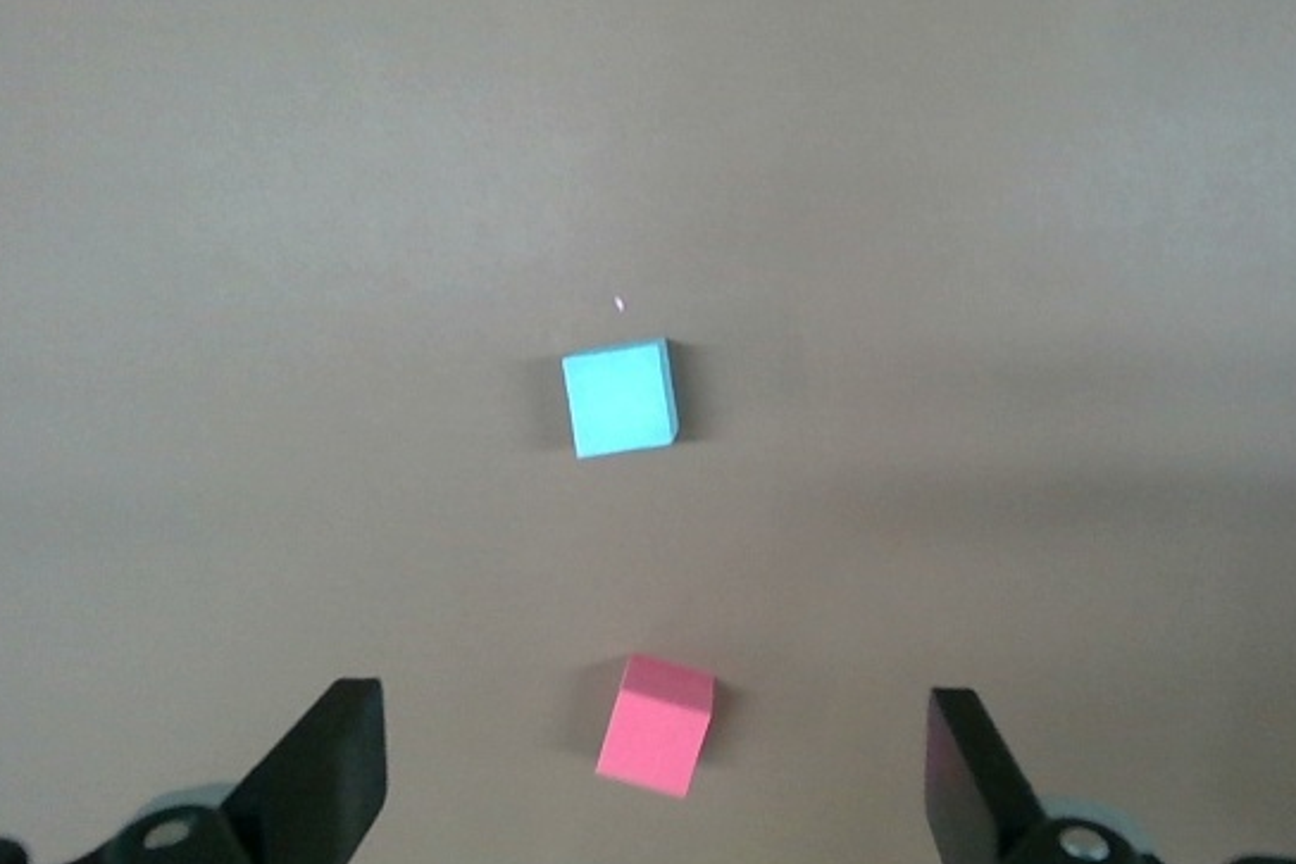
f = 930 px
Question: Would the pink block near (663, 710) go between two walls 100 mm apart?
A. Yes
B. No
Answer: A

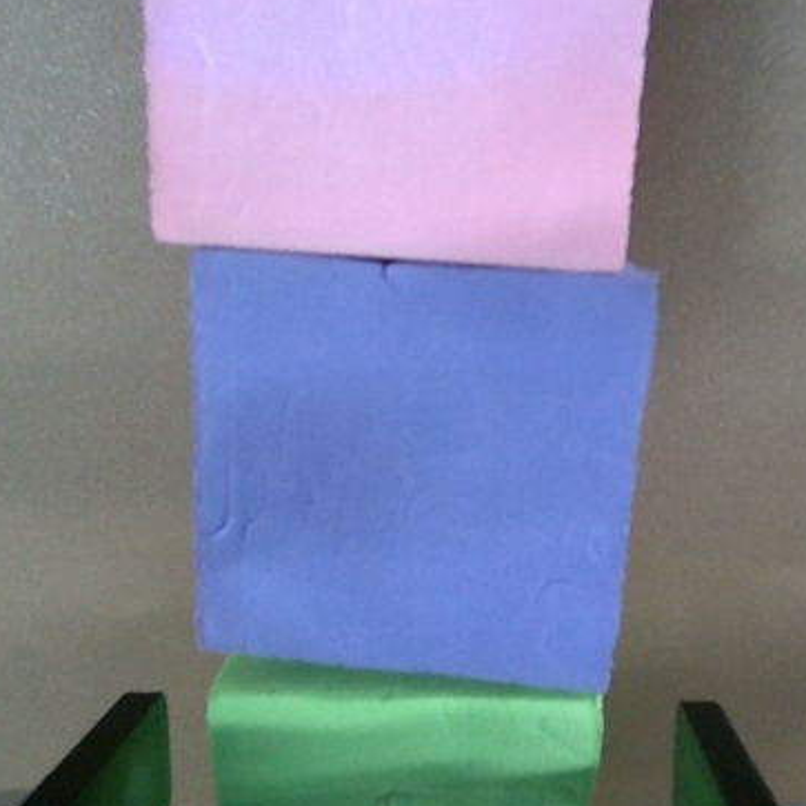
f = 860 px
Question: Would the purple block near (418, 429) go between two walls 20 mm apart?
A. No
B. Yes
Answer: A

